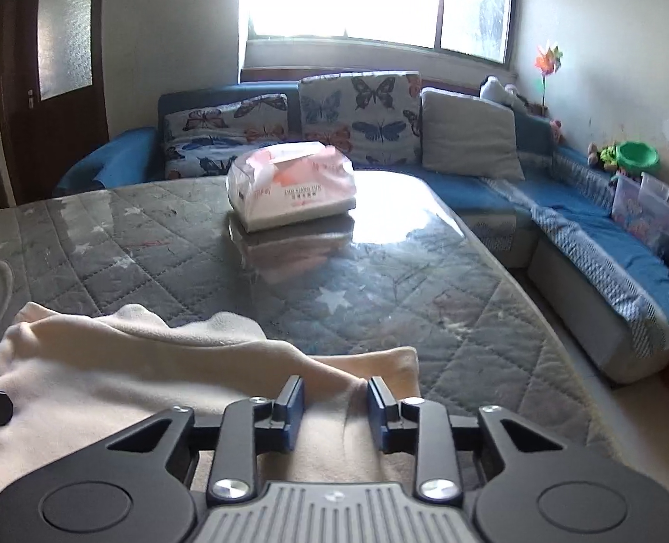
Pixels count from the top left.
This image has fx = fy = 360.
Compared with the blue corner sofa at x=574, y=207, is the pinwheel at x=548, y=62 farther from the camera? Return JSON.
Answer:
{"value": true}
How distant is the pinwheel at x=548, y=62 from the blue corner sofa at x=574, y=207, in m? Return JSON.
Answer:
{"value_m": 1.08}
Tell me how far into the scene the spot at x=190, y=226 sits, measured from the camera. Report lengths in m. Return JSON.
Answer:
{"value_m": 0.35}
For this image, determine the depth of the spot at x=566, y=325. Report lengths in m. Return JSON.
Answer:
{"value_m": 1.23}
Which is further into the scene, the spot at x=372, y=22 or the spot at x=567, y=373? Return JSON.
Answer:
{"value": "spot at x=372, y=22"}
